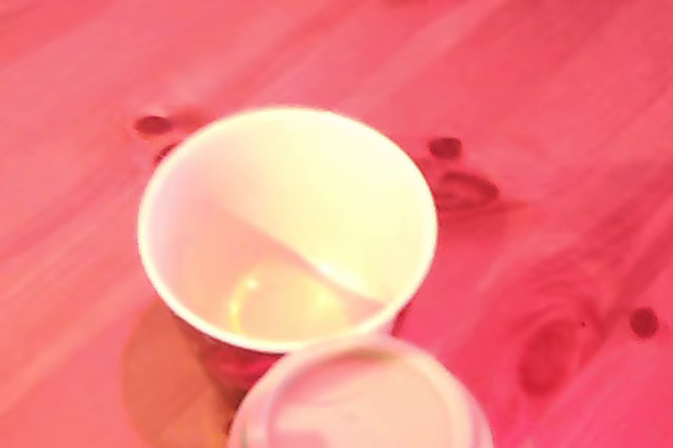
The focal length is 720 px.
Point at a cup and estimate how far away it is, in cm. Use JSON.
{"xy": [286, 228], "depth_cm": 25.7}
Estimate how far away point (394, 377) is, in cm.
10.1
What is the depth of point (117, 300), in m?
0.273
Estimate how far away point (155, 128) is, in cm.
31.6
